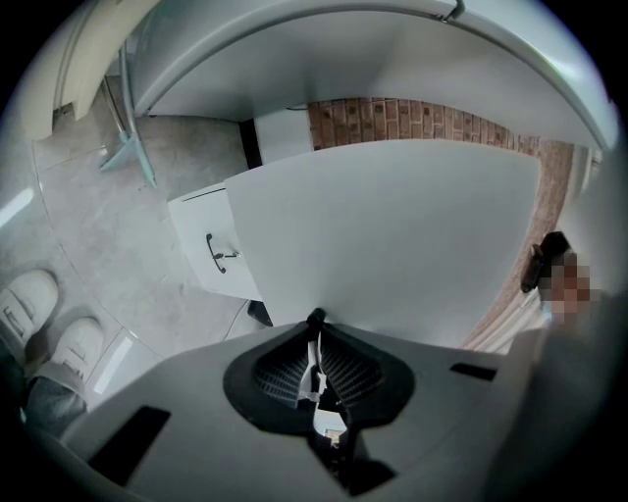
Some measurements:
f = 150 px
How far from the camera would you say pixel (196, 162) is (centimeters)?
around 40.6 cm
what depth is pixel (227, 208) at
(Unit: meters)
around 0.280 m
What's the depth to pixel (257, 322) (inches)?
around 31.0 in
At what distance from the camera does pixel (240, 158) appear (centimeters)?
around 64.5 cm
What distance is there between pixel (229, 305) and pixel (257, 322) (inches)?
around 10.9 in
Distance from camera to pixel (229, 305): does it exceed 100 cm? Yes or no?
no
